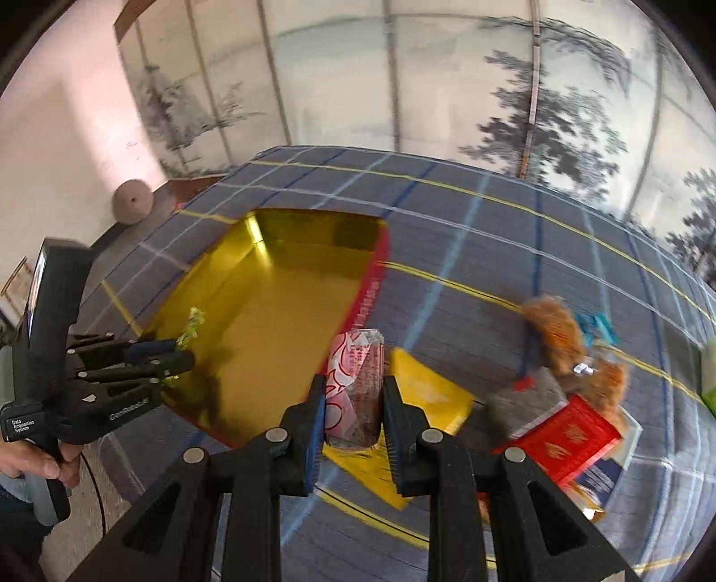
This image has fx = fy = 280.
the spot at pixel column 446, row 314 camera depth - 0.237 meters
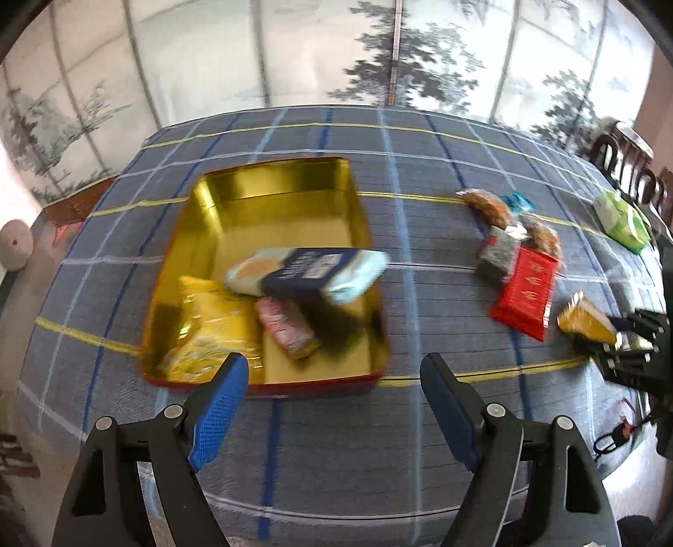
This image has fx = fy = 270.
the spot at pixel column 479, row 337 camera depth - 0.205 meters
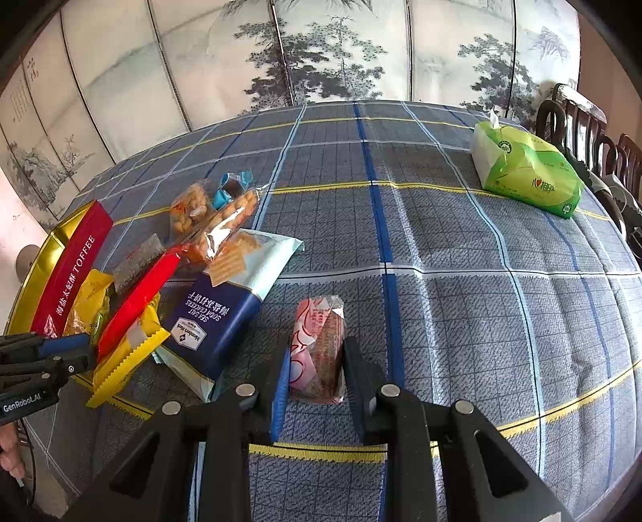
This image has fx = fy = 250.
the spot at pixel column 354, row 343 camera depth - 0.106 meters
